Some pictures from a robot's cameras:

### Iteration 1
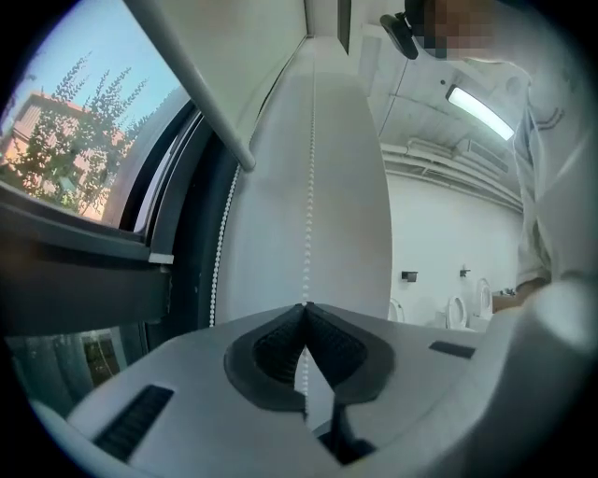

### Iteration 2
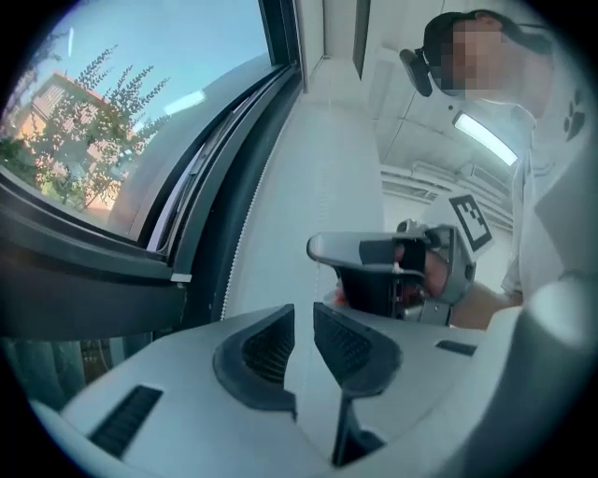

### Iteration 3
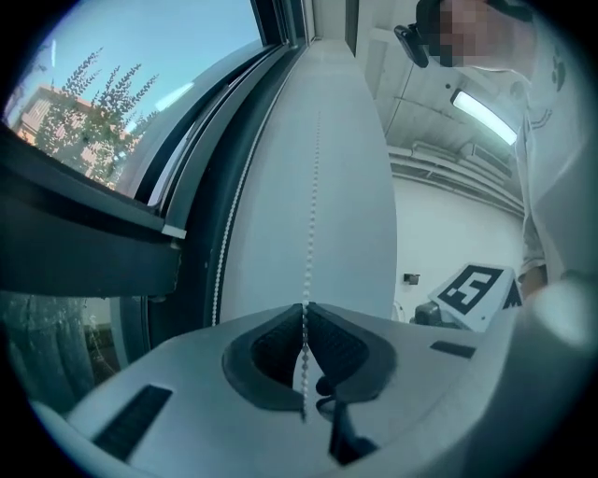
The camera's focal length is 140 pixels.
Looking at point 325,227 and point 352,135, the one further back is point 352,135.
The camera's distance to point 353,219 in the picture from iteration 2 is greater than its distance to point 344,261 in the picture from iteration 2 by 10.2 centimetres.
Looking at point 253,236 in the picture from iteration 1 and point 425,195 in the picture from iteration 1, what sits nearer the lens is point 253,236 in the picture from iteration 1.
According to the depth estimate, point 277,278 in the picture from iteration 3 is 17.5 centimetres from the camera.
